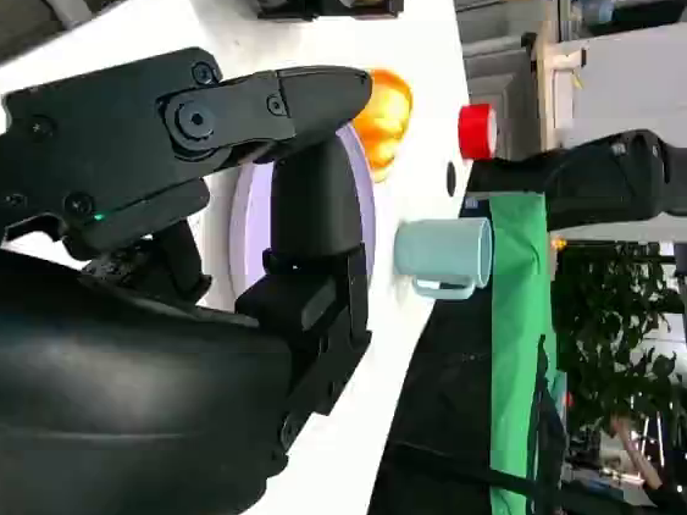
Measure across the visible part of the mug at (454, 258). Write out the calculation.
Physical span ≈ 11.1 cm
Opposite edges: (394, 258), (491, 258)
Apparent span = 491 − 394 = 97 px
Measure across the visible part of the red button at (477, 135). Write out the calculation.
Physical span ≈ 9.4 cm
Opposite edges: (477, 104), (477, 160)
Apparent span = 160 − 104 = 56 px
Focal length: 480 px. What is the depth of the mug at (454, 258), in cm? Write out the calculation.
Depth = focal length × physical span ÷ apparent span = 480 × 11.1 ÷ 97 = 54.9 cm
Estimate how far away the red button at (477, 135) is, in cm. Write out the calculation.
Depth = focal length × physical span ÷ apparent span = 480 × 9.4 ÷ 56 = 80.6 cm
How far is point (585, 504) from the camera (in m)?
0.703
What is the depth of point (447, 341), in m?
0.983
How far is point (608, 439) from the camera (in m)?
4.039
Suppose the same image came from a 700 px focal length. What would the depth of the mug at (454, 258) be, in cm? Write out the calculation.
Depth = focal length × physical span ÷ apparent span = 700 × 11.1 ÷ 97 = 80.1 cm
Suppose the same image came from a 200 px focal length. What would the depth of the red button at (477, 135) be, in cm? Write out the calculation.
Depth = focal length × physical span ÷ apparent span = 200 × 9.4 ÷ 56 = 33.6 cm
